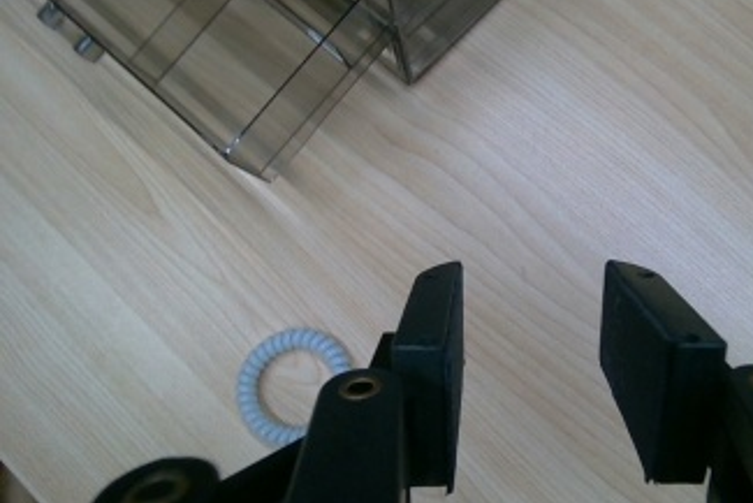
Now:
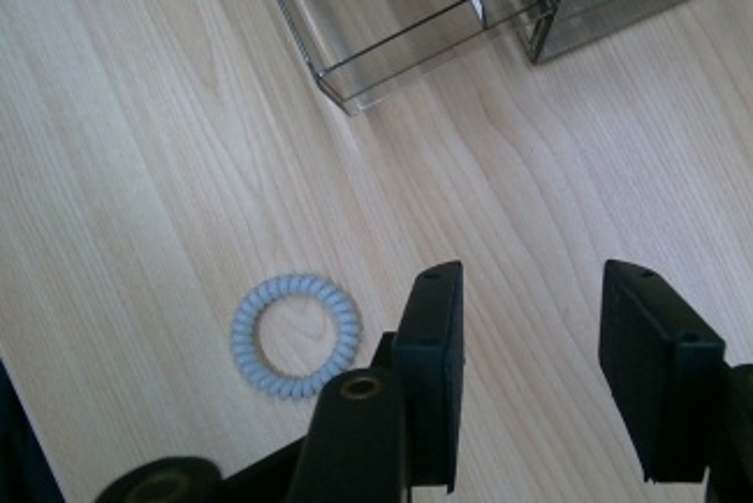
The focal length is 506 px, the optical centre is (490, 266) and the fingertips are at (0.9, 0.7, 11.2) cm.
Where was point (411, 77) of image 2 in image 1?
[308, 132]
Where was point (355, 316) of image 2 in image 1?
[341, 348]
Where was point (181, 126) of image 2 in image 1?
[140, 254]
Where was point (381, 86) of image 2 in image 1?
[286, 149]
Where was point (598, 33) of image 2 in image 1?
[454, 39]
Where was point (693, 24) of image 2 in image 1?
[529, 1]
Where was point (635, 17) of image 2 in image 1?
[479, 15]
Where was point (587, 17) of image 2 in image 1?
[434, 27]
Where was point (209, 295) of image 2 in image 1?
[211, 384]
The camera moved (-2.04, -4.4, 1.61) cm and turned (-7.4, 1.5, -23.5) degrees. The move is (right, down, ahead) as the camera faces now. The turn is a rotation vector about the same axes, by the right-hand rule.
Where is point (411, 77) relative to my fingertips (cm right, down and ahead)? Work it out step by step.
Same point in image 1: (308, 132)
Lens distortion: small
With the camera's turn undone = (308, 132) rotated by (7.4, -1.5, 23.5) degrees = (370, -10)
Shift in y = -10 - 77 = -87 px
Pixels from centre = -10 - 266 = -276 px
Depth = (focal length * move down - pixels from centre * move ahead) / shift = (506 * (-4.4) - (-276) * 1.61) / (-87) = (-2226.4 - (-444.36)) / (-87) = -1782.04 / (-87) = 20.5 cm
Right of the camera = (x - centre x) * depth / focal length = (411 - 490) * 20.5 / 506 = -3.2 cm
Down from the camera = (y - centre y) * depth / focal length = (77 - 266) * 20.5 / 506 = -7.7 cm
From the fingertips = (right, down, depth) - fingertips = (-3.2, -7.7, 20.5) - (0.9, 0.7, 11.2) = (-4.1, -8.4, 9.3) cm
Would closing now pinch that exact spot? no
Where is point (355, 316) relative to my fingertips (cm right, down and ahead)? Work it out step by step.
Same point in image 1: (341, 348)
Lens distortion: small
With the camera's turn undone = (341, 348) rotated by (7.4, -1.5, 23.5) degrees = (320, 215)
Shift in y = 215 - 316 = -101 px
Pixels from centre = 215 - 266 = -51 px
Depth = (focal length * move down - pixels from centre * move ahead) / shift = (506 * (-4.4) - (-51) * 1.61) / (-101) = (-2226.4 - (-82.11)) / (-101) = -2144.29 / (-101) = 21.2 cm
Right of the camera = (x - centre x) * depth / focal length = (355 - 490) * 21.2 / 506 = -5.7 cm
Down from the camera = (y - centre y) * depth / focal length = (316 - 266) * 21.2 / 506 = 2.1 cm
From the fingertips = (right, down, depth) - fingertips = (-5.7, 2.1, 21.2) - (0.9, 0.7, 11.2) = (-6.6, 1.4, 10.0) cm
Would closing now pinch that exact spot? no
